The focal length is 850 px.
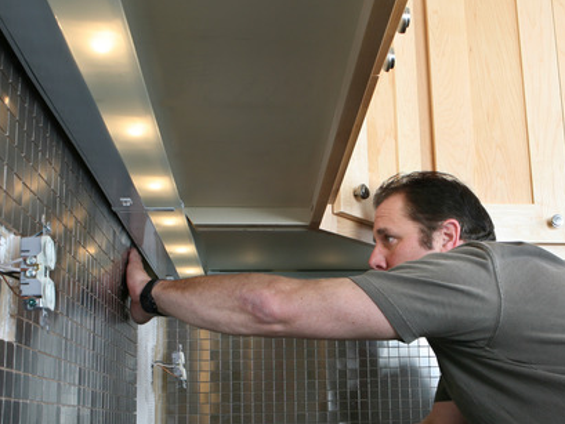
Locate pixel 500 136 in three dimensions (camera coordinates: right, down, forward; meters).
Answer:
(0.51, -0.18, 1.99)

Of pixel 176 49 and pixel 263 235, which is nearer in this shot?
pixel 176 49

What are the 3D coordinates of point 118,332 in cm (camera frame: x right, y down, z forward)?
(-29, 21, 151)

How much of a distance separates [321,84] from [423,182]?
498 mm

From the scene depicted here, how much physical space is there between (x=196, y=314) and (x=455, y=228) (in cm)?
53

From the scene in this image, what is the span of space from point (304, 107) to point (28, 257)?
45cm

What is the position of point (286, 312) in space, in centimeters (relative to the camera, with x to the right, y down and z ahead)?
(1, 13, 108)

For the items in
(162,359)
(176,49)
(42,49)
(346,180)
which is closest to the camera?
(42,49)

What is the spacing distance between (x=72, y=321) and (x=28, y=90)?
322 mm

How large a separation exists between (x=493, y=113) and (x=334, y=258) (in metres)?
0.55

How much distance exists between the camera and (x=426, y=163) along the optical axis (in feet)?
6.32

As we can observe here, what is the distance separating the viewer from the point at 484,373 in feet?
3.86

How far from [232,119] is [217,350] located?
124 centimetres

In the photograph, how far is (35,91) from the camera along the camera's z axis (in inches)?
39.6

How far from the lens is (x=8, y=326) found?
862 mm

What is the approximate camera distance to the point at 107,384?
1417 millimetres

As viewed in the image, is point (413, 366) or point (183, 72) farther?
point (413, 366)

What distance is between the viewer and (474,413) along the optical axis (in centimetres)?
122

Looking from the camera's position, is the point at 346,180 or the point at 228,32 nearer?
the point at 228,32

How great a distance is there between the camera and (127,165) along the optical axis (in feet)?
3.57

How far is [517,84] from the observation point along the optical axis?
2034 millimetres

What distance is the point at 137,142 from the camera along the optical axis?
3.25 feet

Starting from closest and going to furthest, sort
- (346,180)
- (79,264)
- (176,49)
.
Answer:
(176,49) → (79,264) → (346,180)
